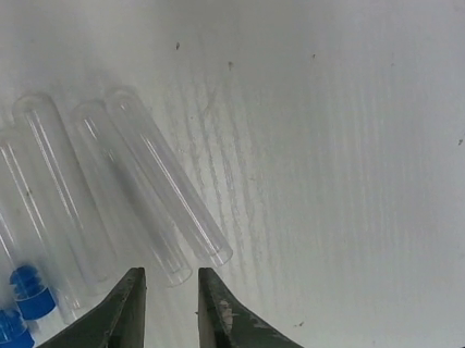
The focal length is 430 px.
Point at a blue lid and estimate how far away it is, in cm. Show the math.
Position in the image: (37, 306)
Edges: (20, 312), (52, 298)
Span in the image = √((52 − 20)² + (312 − 298)²) = 35 px
Physical span ≈ 1.3 cm
Depth = focal length × physical span ÷ span in the image = 430 × 1.3 ÷ 35 = 16.0 cm
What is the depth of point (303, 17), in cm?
15.8
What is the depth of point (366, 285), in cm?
19.5
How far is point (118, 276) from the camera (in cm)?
17.4
